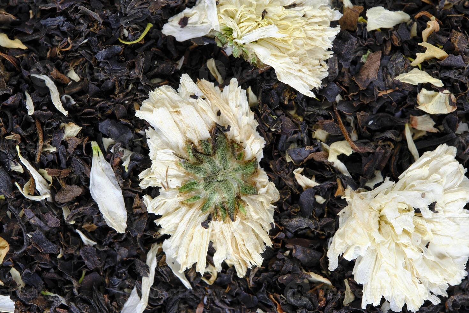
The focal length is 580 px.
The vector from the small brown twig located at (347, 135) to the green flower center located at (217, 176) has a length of 2.3 centimetres.
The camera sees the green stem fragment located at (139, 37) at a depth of 9.1 centimetres.
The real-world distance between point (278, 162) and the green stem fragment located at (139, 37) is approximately 2.9 centimetres.
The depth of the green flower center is 8.3 centimetres.
